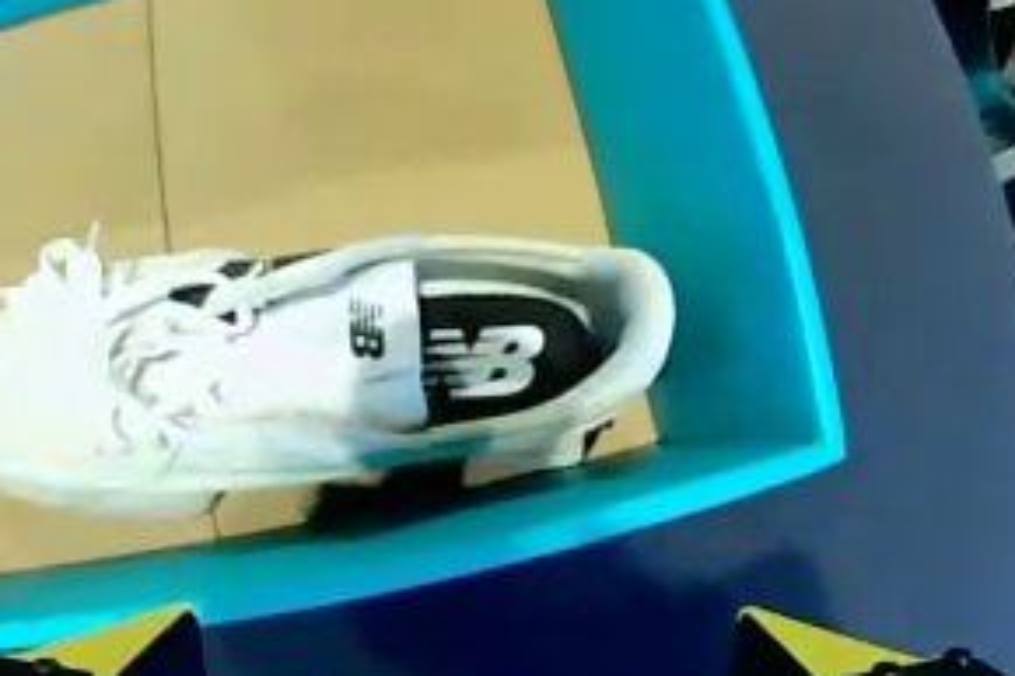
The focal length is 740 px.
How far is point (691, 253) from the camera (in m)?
0.282
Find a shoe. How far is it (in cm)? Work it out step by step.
Location: (152, 387)
Endpoints: (305, 258), (307, 485)
Apparent span = √((307 − 305)² + (485 − 258)²) = 227 px
Real span ≈ 7.7 cm
Depth = focal length × real span ÷ apparent span = 740 × 7.7 ÷ 227 = 25.1 cm
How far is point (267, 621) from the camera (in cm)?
31.2
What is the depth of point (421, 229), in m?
0.342
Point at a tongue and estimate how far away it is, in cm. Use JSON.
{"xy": [330, 352], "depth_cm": 22.7}
